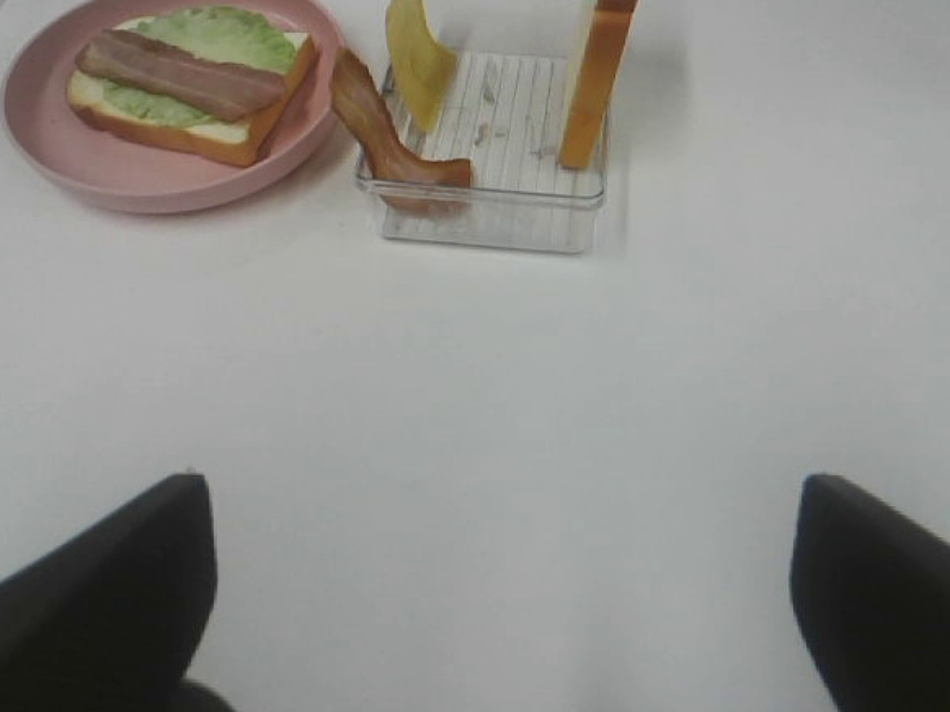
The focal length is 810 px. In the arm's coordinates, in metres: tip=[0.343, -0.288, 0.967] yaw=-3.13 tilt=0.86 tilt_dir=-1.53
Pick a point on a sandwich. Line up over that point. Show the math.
Sandwich: pixel (199, 80)
Spot straight below the gripper: (517, 680)
Error right in the picture ≈ -0.180 m
Error up in the picture ≈ 0.325 m
Picture right, in the arm's axes = (cos(yaw), sin(yaw)) = (cos(-3.13), sin(-3.13)) = (-1.000, -0.012)
Picture up, in the arm's axes = (-sin(yaw), cos(yaw)) = (0.012, -1.000)
Move = error right × picture right + error up × picture up = -0.180 × (-1.000, -0.012) + 0.325 × (0.012, -1.000) = (0.184, -0.323) m
New position = tip + move = (0.343, -0.288) + (0.184, -0.323) = (0.527, -0.611) m
Length of the move = √(0.184² + (-0.323)²) = 0.372 m
Lined up before moving (within 0.02 m)? 0.372 ≥ 0.02, so no
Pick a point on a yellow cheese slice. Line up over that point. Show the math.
Yellow cheese slice: pixel (425, 64)
Spot straight below the gripper: (517, 680)
Error right in the picture ≈ -0.051 m
Error up in the picture ≈ 0.352 m
Picture right, in the arm's axes = (cos(yaw), sin(yaw)) = (cos(-3.13), sin(-3.13)) = (-1.000, -0.012)
Picture up, in the arm's axes = (-sin(yaw), cos(yaw)) = (0.012, -1.000)
Move = error right × picture right + error up × picture up = -0.051 × (-1.000, -0.012) + 0.352 × (0.012, -1.000) = (0.055, -0.351) m
New position = tip + move = (0.343, -0.288) + (0.055, -0.351) = (0.398, -0.639) m
Length of the move = √(0.055² + (-0.351)²) = 0.355 m
Lined up before moving (within 0.02 m)? 0.355 ≥ 0.02, so no
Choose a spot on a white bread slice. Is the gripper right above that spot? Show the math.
White bread slice: pixel (588, 103)
Spot straight below the gripper: (517, 680)
Error right in the picture ≈ 0.044 m
Error up in the picture ≈ 0.288 m
Picture right, in the arm's axes = (cos(yaw), sin(yaw)) = (cos(-3.13), sin(-3.13)) = (-1.000, -0.012)
Picture up, in the arm's axes = (-sin(yaw), cos(yaw)) = (0.012, -1.000)
Move = error right × picture right + error up × picture up = 0.044 × (-1.000, -0.012) + 0.288 × (0.012, -1.000) = (-0.041, -0.289) m
New position = tip + move = (0.343, -0.288) + (-0.041, -0.289) = (0.302, -0.577) m
Length of the move = √((-0.041)² + (-0.289)²) = 0.292 m
Lined up (within 0.02 m)? 0.292 ≥ 0.02, so no
